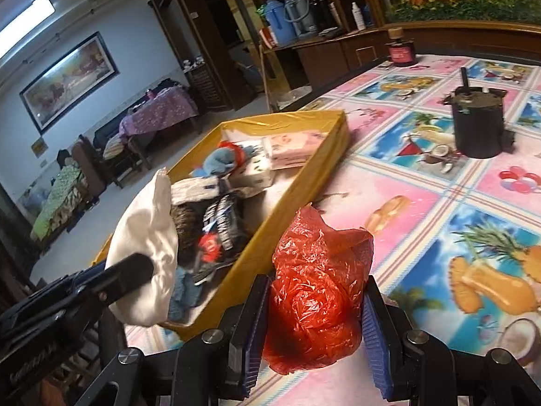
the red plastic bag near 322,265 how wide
0.035 m
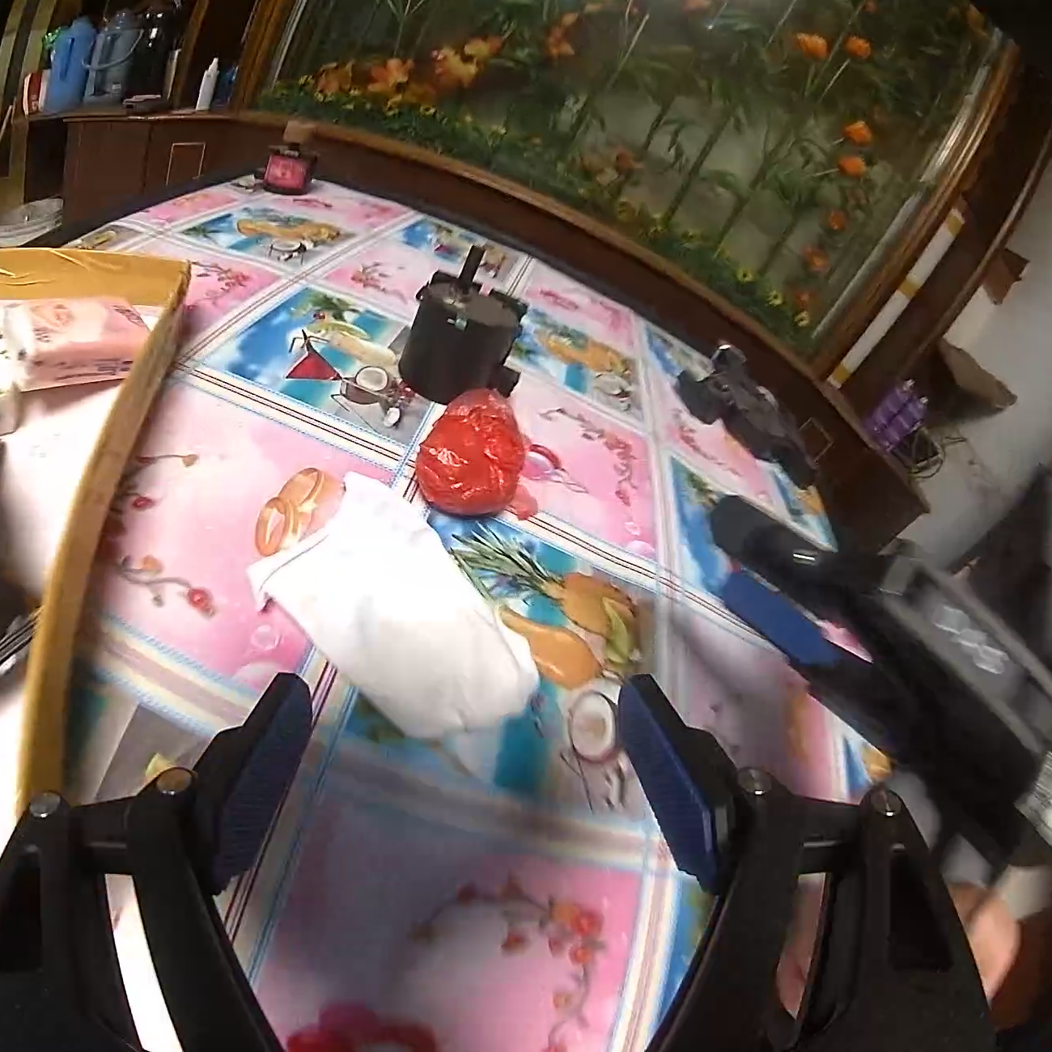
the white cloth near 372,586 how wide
0.057 m
